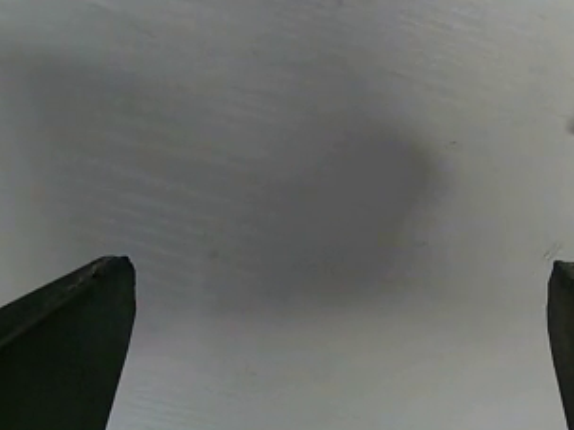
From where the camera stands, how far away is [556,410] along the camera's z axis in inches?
9.62

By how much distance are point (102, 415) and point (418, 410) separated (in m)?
0.132

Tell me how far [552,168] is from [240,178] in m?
0.083

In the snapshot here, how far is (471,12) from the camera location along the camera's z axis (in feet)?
0.553

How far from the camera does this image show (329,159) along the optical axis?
19.1 centimetres

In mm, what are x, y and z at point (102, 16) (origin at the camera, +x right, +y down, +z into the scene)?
(-41, -45, 170)

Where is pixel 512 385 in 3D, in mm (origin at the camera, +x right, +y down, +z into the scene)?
(74, 56, 238)

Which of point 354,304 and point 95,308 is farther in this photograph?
point 354,304

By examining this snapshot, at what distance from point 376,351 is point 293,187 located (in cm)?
6.5

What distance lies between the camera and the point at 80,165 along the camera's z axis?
0.192 meters

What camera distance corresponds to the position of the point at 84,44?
174 millimetres

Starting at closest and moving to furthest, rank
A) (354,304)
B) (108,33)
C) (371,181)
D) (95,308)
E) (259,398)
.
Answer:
(95,308) → (108,33) → (371,181) → (354,304) → (259,398)

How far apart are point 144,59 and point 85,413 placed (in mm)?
83

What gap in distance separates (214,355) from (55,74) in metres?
0.096

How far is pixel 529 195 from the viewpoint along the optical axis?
0.197 meters

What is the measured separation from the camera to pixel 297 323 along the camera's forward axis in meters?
0.222

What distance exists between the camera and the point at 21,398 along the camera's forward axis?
0.109 metres

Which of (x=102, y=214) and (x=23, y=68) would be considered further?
(x=102, y=214)

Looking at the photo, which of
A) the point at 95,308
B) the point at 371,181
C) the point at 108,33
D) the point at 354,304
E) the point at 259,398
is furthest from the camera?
the point at 259,398

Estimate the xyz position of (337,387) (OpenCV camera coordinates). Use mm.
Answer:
(16, 55, 237)

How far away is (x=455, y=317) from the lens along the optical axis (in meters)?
0.221

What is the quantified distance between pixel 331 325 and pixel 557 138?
8.5 cm

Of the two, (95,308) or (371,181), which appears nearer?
(95,308)
